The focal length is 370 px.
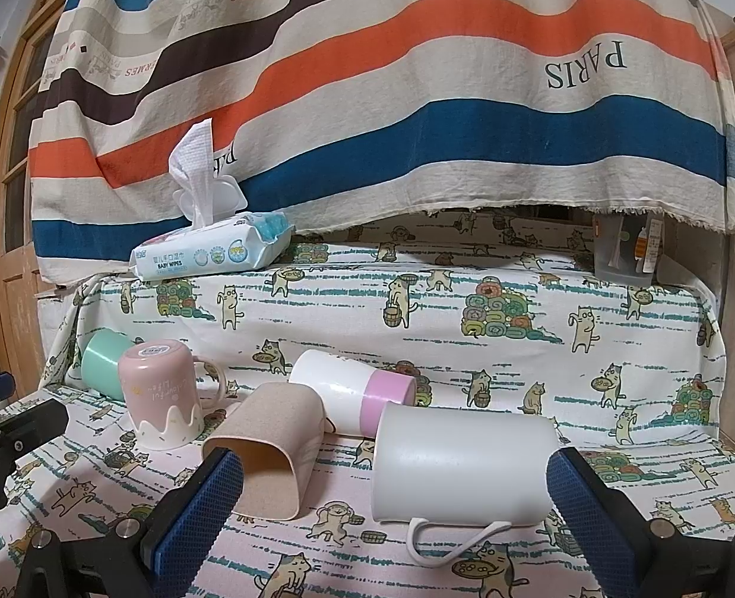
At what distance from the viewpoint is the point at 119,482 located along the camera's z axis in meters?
0.239

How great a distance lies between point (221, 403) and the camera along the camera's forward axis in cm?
39.4

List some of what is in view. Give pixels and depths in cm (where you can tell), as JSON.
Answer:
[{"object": "pink cup", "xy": [158, 400], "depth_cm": 29.3}, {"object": "mint cup", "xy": [99, 355], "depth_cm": 39.9}, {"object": "white-and-purple cup", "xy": [351, 390], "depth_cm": 31.1}, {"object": "beige squarish cup", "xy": [269, 453]}, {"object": "white mug", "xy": [459, 466], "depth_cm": 18.1}]

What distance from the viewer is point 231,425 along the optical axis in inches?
9.05

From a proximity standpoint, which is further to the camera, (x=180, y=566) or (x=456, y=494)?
(x=456, y=494)

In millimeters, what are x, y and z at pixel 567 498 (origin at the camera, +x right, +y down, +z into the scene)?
(57, 56, 81)

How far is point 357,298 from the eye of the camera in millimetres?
381

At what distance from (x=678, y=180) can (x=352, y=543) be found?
0.419 m

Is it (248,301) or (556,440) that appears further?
(248,301)

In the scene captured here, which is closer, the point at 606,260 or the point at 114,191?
the point at 606,260

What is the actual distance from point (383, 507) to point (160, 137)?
1.760ft

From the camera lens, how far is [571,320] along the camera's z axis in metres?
0.338

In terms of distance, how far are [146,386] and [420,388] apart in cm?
28.3

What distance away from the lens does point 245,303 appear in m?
0.403

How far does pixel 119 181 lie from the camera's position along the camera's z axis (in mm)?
459

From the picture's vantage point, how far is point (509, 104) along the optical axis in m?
0.314

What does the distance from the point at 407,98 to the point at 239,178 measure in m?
0.258

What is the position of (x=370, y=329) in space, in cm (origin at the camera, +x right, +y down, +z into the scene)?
(0.3, 3.1, 37.6)
